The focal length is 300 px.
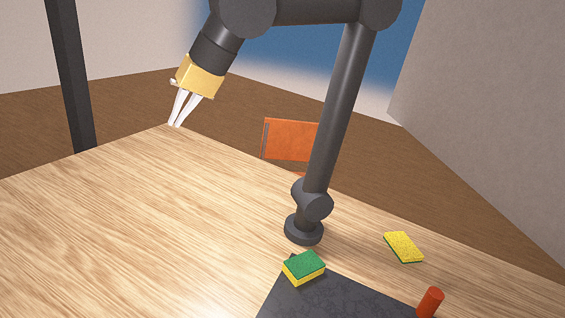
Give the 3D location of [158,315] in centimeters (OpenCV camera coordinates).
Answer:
(-26.5, 33.3, 63.7)

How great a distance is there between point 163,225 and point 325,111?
561 millimetres

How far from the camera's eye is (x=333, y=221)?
100.4 cm

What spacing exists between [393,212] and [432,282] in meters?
1.950

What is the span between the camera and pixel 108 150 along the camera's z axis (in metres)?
1.156

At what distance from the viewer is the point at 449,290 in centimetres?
82.7

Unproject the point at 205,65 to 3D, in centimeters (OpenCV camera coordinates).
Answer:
(-13.3, -16.1, 51.6)

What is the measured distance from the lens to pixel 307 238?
2.840 feet

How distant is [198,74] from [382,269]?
0.715 metres

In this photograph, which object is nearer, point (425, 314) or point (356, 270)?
point (425, 314)

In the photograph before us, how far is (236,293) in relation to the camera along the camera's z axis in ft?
2.334

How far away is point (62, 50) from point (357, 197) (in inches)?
98.68

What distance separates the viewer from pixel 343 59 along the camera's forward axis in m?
0.657

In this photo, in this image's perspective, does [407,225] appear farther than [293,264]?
Yes

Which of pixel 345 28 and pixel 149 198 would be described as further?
pixel 149 198

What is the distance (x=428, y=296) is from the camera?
0.705 metres

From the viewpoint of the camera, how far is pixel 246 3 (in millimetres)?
460

